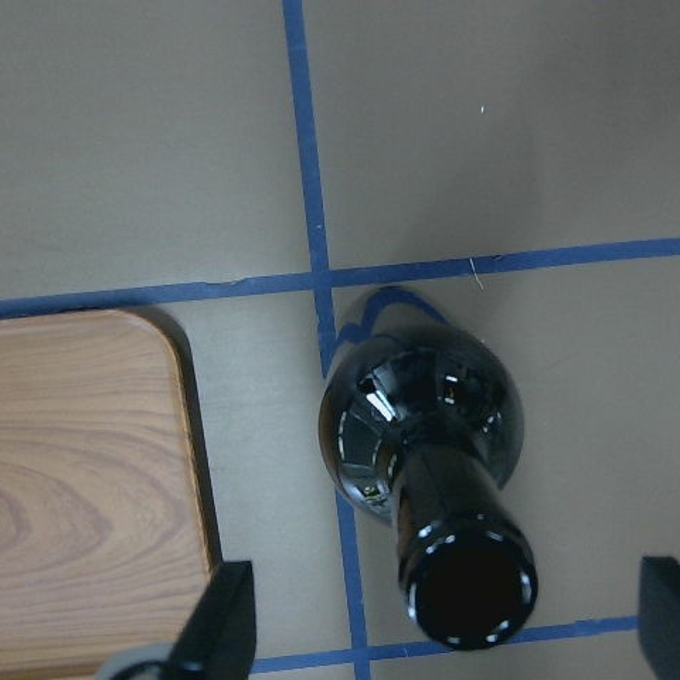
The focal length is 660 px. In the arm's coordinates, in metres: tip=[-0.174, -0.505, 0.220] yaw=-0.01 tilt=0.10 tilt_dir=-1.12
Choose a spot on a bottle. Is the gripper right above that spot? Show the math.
Bottle: pixel (421, 417)
Spot straight below the gripper: (442, 577)
Error right in the image ≈ -0.001 m
Error up in the image ≈ 0.027 m
Image right, in the arm's axes = (cos(yaw), sin(yaw)) = (cos(-0.01), sin(-0.01)) = (1.000, -0.010)
Image up, in the arm's axes = (-sin(yaw), cos(yaw)) = (0.010, 1.000)
Move = error right × image right + error up × image up = -0.001 × (1.000, -0.010) + 0.027 × (0.010, 1.000) = (-0.001, 0.027) m
New position = tip + move = (-0.174, -0.505) + (-0.001, 0.027) = (-0.175, -0.478) m
Distance to move = √((-0.001)² + 0.027²) = 0.027 m
Lined up (within 0.02 m)? 0.027 ≥ 0.02, so no
